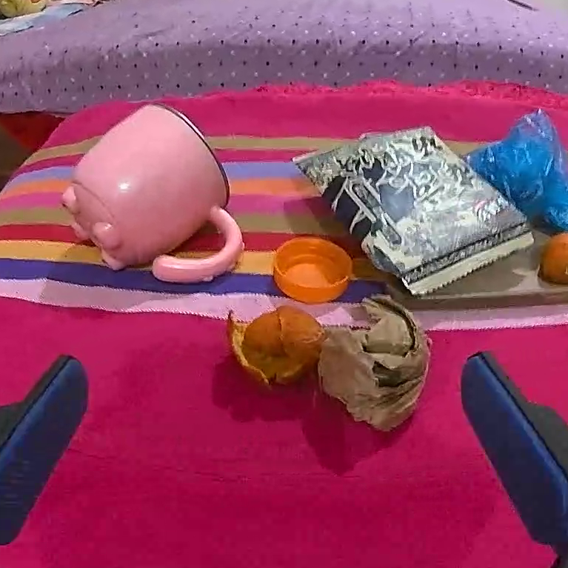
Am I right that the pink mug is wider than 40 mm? Yep
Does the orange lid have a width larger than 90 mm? Nope
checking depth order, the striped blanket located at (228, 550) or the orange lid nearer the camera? The striped blanket
